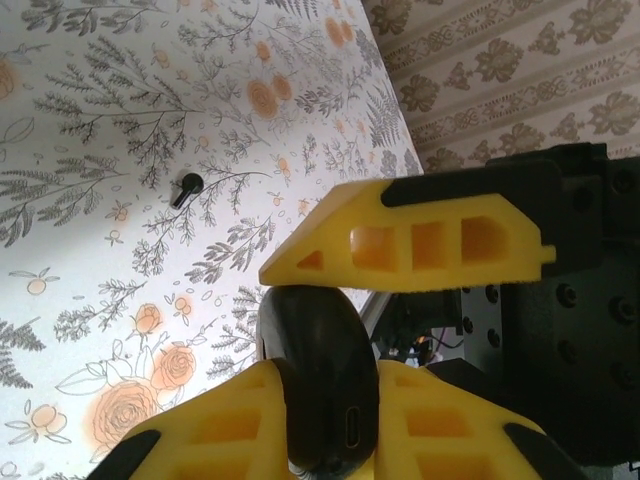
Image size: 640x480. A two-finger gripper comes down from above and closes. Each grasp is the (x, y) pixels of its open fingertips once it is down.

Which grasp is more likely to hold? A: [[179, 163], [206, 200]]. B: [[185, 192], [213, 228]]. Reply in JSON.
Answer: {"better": "A", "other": "finger_hits_object"}

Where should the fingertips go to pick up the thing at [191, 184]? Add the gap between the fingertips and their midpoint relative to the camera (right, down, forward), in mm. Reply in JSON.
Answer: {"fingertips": [[177, 164], [204, 202]], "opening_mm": 35, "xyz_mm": [-100, -43, 295]}

